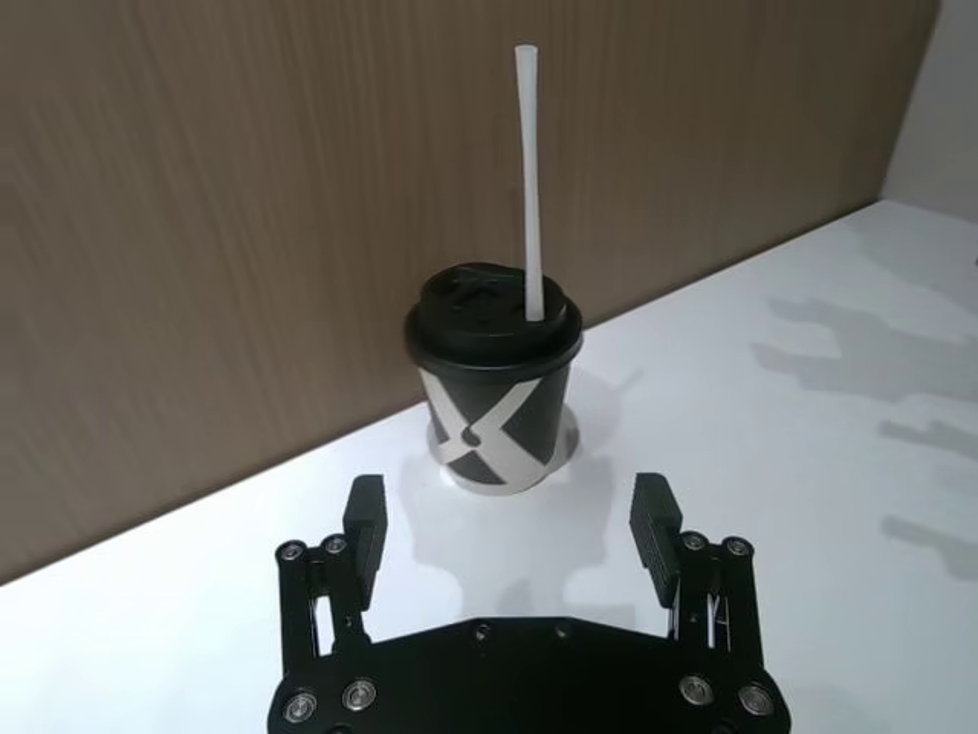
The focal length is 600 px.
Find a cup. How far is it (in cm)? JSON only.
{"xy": [494, 384], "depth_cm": 26.5}
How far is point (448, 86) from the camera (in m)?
0.313
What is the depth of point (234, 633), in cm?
26.6
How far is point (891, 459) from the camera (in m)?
0.355
